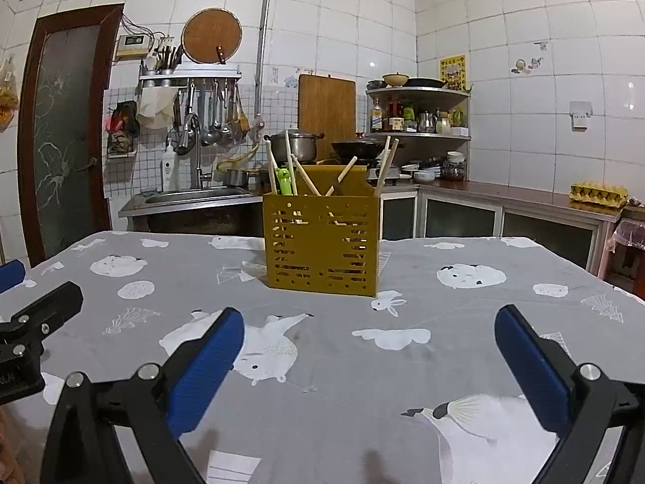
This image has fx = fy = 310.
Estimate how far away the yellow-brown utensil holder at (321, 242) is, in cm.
41.7
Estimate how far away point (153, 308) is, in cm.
30.8
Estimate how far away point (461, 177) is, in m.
2.11
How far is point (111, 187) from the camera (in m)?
1.23
